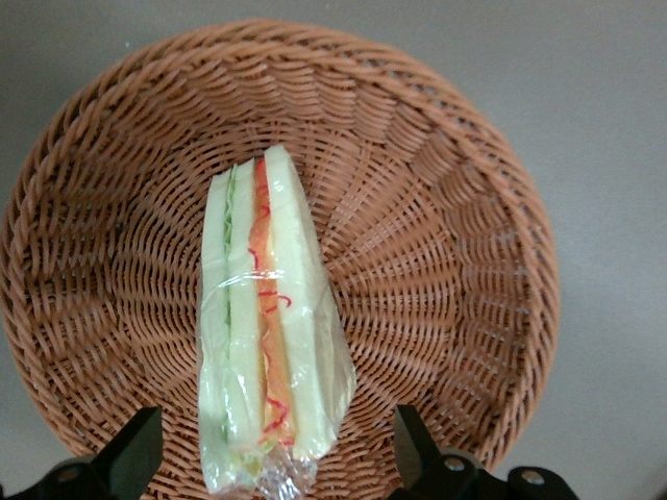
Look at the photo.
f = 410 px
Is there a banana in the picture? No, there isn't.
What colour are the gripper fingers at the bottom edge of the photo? The gripper fingers are black.
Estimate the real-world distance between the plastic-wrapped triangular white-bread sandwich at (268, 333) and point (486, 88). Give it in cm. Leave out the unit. 18
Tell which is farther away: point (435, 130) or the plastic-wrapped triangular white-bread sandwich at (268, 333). point (435, 130)
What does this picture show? A plastic-wrapped sandwich lies in a round woven basket on a grey surface, with two dark gripper fingers at the bottom edge.
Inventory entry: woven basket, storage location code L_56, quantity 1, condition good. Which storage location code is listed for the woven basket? L_56
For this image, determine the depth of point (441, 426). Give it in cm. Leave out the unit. 25
